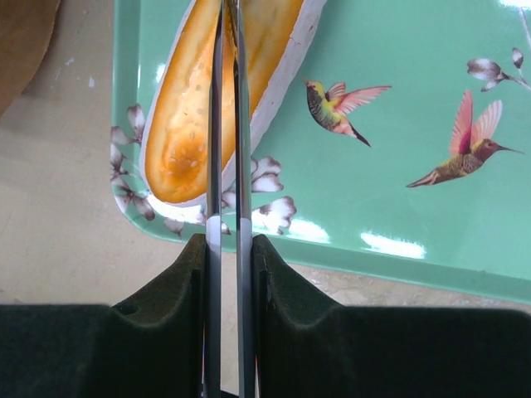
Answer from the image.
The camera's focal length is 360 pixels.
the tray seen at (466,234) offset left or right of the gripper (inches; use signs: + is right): 6.3
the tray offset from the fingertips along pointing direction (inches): 2.2
